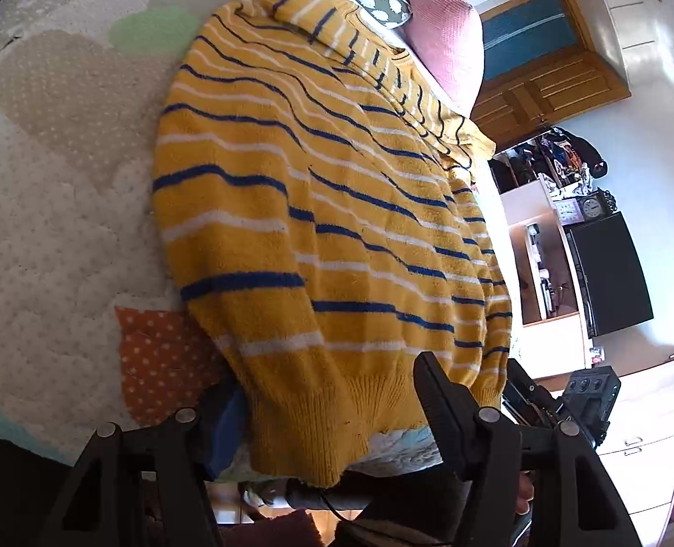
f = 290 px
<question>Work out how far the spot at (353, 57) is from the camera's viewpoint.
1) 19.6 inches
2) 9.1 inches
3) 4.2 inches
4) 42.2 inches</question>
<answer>2)</answer>
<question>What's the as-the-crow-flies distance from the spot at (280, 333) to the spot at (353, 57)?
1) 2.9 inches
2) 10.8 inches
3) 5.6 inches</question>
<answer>2)</answer>
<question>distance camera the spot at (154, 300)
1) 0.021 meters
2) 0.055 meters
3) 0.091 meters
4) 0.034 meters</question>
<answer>3)</answer>
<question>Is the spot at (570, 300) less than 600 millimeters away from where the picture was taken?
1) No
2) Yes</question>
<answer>1)</answer>
